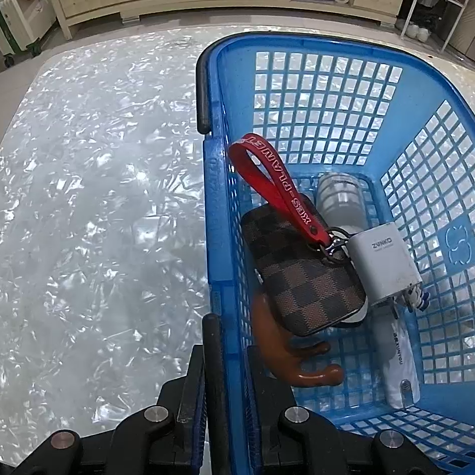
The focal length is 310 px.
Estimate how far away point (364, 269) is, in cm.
20.2
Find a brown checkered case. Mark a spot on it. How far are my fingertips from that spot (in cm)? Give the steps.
Where the fingertips would meet: pixel (229, 355), depth: about 13.1 cm
Brown checkered case: pixel (313, 290), depth: about 21.4 cm
Ahead = object depth - fingertip depth = 21.4 - 13.1 = 8.3 cm
Right of the fingertips: about 5.9 cm
Down from the fingertips: about -2.4 cm
Distance = sqrt(ahead^2 + right^2 + down^2) = sqrt(8.3^2 + 5.9^2 + (-2.4)^2) = 10.5 cm
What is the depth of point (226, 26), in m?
0.375
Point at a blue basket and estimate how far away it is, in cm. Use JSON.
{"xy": [374, 113], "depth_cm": 21.7}
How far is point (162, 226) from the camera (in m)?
0.266
